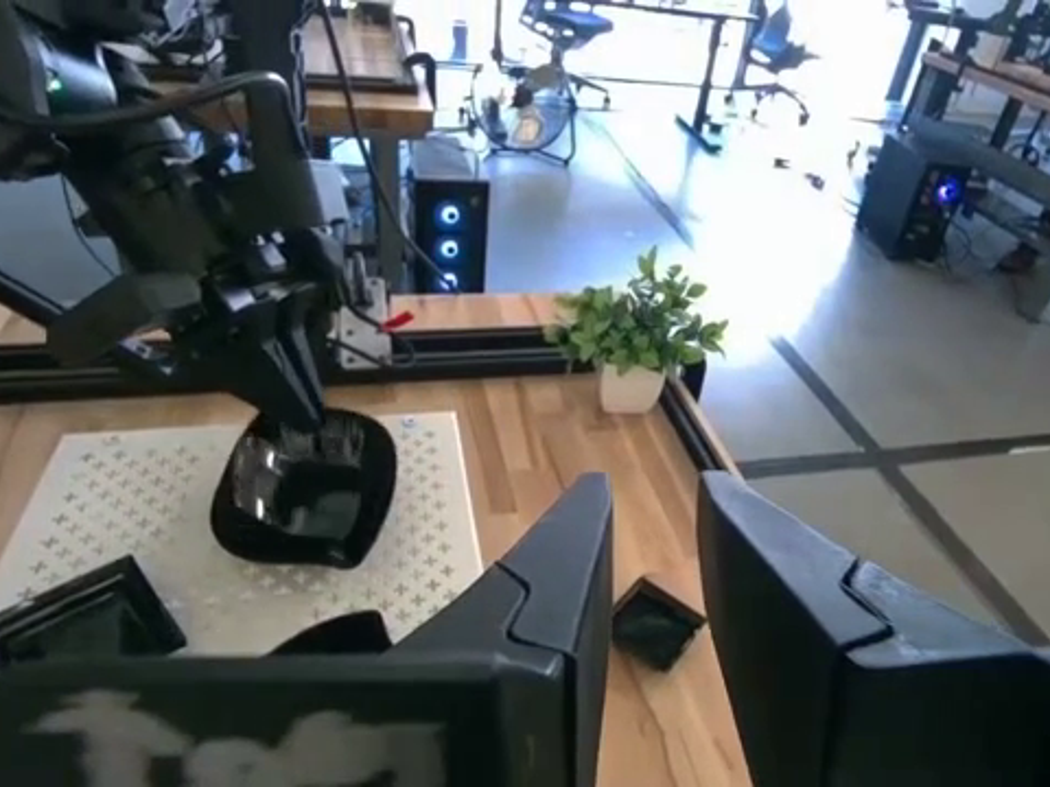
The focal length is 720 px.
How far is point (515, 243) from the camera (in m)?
3.082
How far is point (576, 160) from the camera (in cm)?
412.2
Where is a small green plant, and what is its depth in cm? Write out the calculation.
Location: (633, 326)
Opposite edges: (576, 359), (705, 290)
Size in pixels = sqrt((705 - 576)^2 + (359 - 290)^2) = 146 px
Physical size ≈ 15.0 cm
Distance from the camera = focal length * physical size / size in pixels = 720 * 15.0 / 146 = 74.0 cm
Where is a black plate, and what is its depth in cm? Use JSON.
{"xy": [97, 615], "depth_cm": 31.2}
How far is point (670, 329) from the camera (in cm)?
69.2
